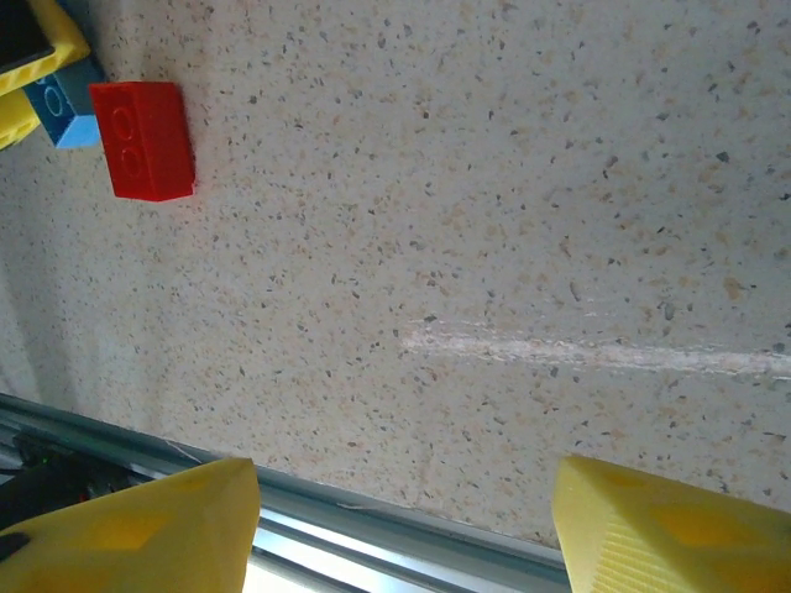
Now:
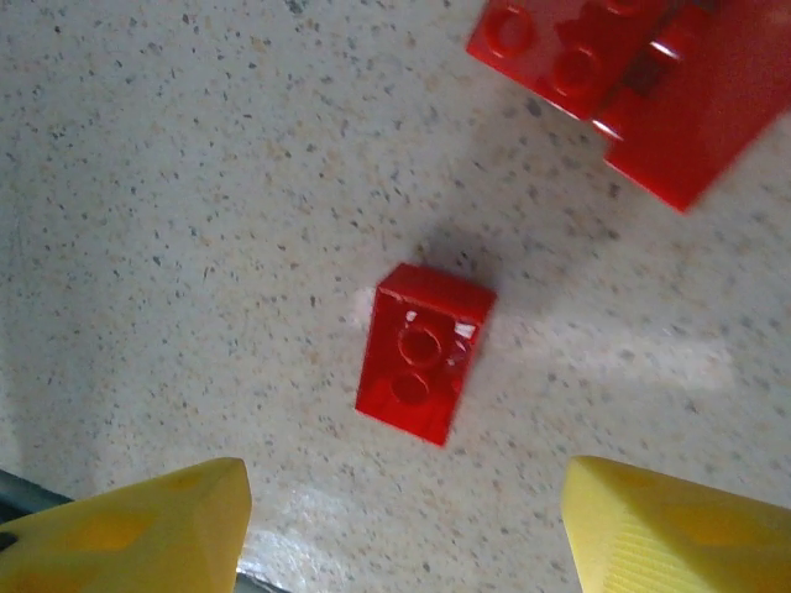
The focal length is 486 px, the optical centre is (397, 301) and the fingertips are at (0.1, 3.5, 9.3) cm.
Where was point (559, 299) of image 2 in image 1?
[208, 73]
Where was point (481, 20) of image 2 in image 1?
out of view
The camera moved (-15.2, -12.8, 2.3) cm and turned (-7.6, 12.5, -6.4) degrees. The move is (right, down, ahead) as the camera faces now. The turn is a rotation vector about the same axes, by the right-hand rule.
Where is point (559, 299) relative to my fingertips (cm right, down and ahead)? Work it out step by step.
Match in image 1: (208, 73)
Lens distortion: small
Corrected for the turn = (208, 73) rotated by (7.6, -12.5, 6.4) degrees = (87, -77)
Parallax in x = 87 - 559 = -472 px
Pixels from centre = 87 - 397 = -310 px
Depth = (focal length * move right - pixels from centre * move ahead) / parallax = (486 * (-15.2) - (-310) * 2.3) / (-472) = (-7387.2 - (-713)) / (-472) = -6674.2 / (-472) = 14.1 cm
Right of the camera = (x - centre x) * depth / focal length = (559 - 397) * 14.1 / 486 = 4.7 cm
Down from the camera = (y - centre y) * depth / focal length = (299 - 301) * 14.1 / 486 = -0.1 cm
Offset = (right, down, depth) - fingertips = (4.7, -0.1, 14.1) - (0.1, 3.5, 9.3) = (4.6, -3.6, 4.8) cm
Between the fingers? no
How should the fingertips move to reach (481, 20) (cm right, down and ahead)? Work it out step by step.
Match in image 1: out of view, so can't triangulate
Estimated depth ~ 10.0 cm
Right of the camera = (x - centre x) * depth / focal length = (481 - 397) * 10.0 / 486 = 1.7 cm
Down from the camera = (y - centre y) * depth / focal length = (20 - 301) * 10.0 / 486 = -5.8 cm
Offset = (right, down, depth) - fingertips = (1.7, -5.8, 10.0) - (0.1, 3.5, 9.3) = (1.6, -9.3, 0.7) cm
Between the fingers? no
